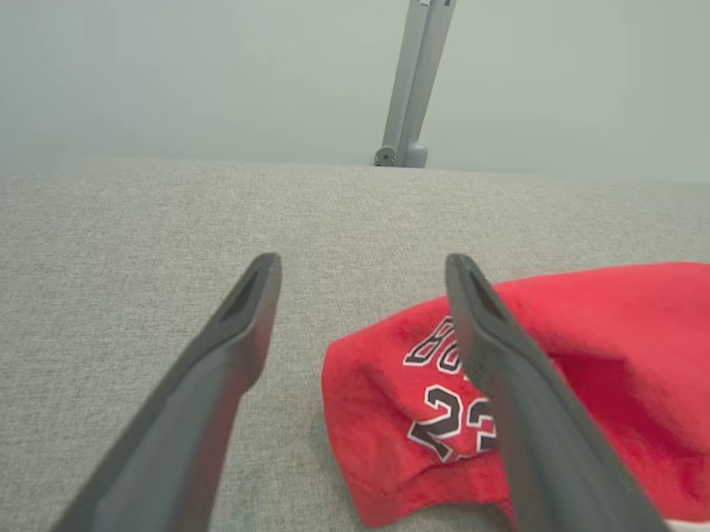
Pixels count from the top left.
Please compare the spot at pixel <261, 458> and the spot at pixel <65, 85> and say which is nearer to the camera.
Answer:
The spot at pixel <261, 458>
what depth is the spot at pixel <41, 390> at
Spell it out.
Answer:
Eighteen centimetres
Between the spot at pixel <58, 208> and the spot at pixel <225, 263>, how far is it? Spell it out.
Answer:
Thirteen centimetres
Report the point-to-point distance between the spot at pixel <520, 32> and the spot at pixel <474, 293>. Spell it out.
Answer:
Seventy centimetres
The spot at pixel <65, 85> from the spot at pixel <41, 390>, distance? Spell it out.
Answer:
Fifty-five centimetres
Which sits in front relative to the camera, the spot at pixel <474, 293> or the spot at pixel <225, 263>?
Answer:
The spot at pixel <474, 293>
